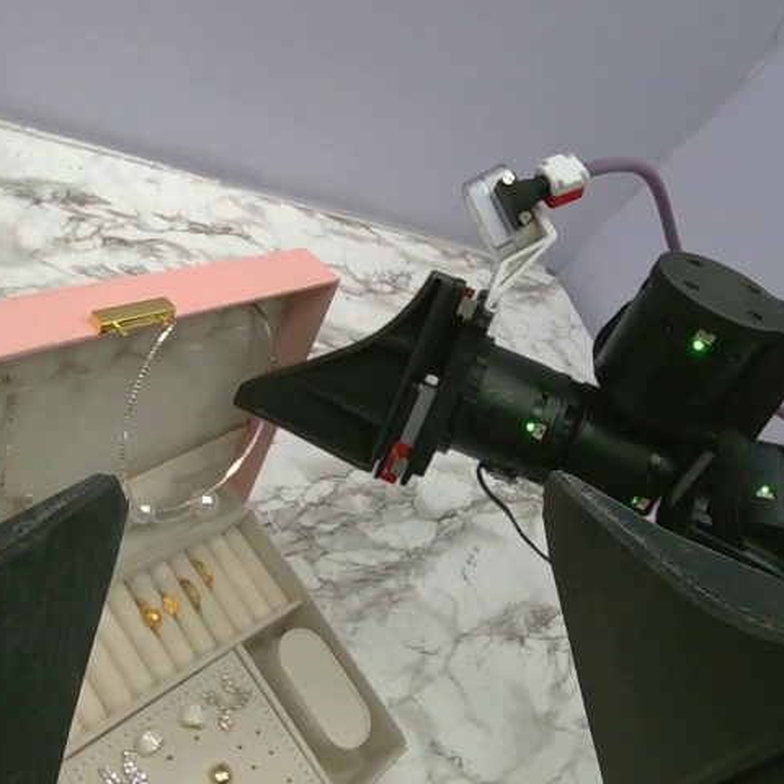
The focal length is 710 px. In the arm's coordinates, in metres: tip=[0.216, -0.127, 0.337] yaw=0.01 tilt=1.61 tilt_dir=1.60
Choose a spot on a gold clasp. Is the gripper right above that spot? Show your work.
Gold clasp: pixel (116, 319)
Where the gripper would land: below the picture
Error right in the picture ≈ -0.048 m
Error up in the picture ≈ 0.105 m
Picture right, in the arm's axes = (cos(yaw), sin(yaw)) = (cos(0.01), sin(0.01)) = (1.000, 0.010)
Picture up, in the arm's axes = (-sin(yaw), cos(yaw)) = (-0.010, 1.000)
Move = error right * picture right + error up * picture up = -0.048 * (1.000, 0.010) + 0.105 * (-0.010, 1.000) = (-0.049, 0.105) m
New position = tip + move = (0.216, -0.127) + (-0.049, 0.105) = (0.167, -0.022) m
Distance to move = sqrt((-0.049)^2 + 0.105^2) = 0.116 m
Lined up (within 0.02 m)? 0.116 >= 0.02, so no
